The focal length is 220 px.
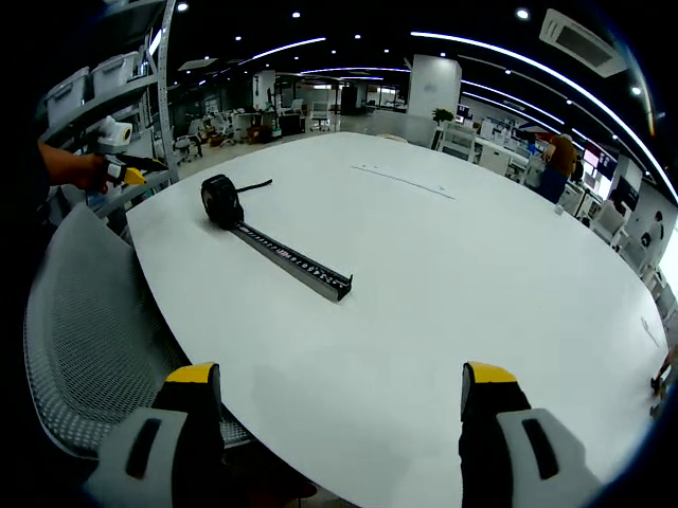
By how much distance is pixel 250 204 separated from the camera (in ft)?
1.355

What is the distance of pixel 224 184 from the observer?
31.3 cm

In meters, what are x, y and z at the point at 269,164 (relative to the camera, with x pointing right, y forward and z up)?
(-0.222, 0.612, 0.294)

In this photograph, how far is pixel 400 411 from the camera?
0.522 ft

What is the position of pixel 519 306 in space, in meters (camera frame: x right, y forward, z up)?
(0.258, 0.247, -0.066)

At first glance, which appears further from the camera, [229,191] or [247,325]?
[229,191]

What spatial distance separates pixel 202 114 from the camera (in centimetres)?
391.9

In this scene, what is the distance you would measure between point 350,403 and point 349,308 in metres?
0.105

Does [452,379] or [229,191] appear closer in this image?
[452,379]

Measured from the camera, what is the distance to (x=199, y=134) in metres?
3.680

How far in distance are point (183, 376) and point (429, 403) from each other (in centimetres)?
19.3

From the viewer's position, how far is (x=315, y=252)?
1.022 ft

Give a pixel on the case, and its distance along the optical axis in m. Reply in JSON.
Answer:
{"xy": [220, 200], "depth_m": 0.314}

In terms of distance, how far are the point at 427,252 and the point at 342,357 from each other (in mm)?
208

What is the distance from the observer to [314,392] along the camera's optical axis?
171mm

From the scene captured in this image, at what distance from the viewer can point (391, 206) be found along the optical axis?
0.428m

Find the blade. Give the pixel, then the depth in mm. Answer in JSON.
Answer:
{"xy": [291, 261], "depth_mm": 277}

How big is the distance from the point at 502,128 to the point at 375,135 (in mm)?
5296

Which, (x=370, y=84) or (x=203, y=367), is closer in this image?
(x=203, y=367)
